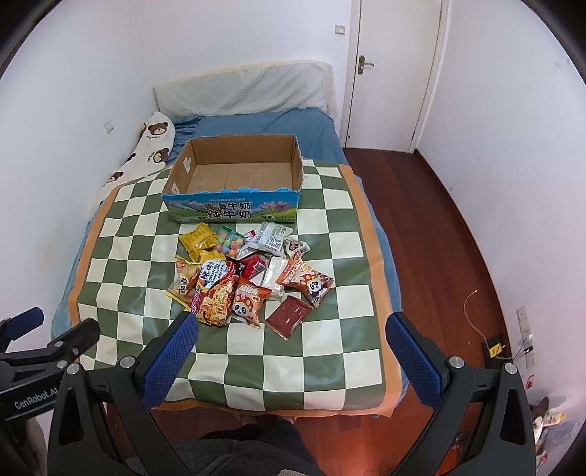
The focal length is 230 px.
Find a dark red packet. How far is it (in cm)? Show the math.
Position in the image: (289, 316)
Endpoints: (275, 331), (301, 299)
Size in the image = sqrt((301 - 275)^2 + (331 - 299)^2) = 41 px
Real size ≈ 8.2 cm
Distance = focal length * real size / size in the image = 230 * 8.2 / 41 = 46.0 cm
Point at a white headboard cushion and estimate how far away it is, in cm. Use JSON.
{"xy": [242, 92], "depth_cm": 145.7}
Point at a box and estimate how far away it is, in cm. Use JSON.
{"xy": [238, 172], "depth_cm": 59.4}
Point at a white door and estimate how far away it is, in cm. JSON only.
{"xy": [396, 70], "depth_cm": 131.1}
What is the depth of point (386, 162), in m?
1.947
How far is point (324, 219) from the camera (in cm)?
54.0
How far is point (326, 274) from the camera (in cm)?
46.7
